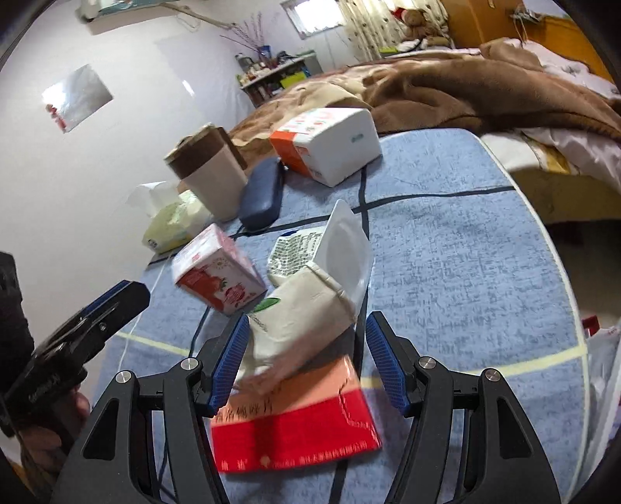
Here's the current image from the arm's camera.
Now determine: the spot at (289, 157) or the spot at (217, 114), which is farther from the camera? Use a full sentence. Between the spot at (289, 157) and the spot at (217, 114), the object deeper in the scene is the spot at (217, 114).
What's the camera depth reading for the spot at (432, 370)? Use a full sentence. The camera is separated from the spot at (432, 370) by 6.9 centimetres.
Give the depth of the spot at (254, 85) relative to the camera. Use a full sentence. The camera is separated from the spot at (254, 85) by 187.9 centimetres.
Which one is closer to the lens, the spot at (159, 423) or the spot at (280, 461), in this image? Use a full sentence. In this photo, of the spot at (159, 423) and the spot at (280, 461), the one closer to the camera is the spot at (280, 461).
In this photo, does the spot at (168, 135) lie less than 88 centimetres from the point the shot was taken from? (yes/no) no
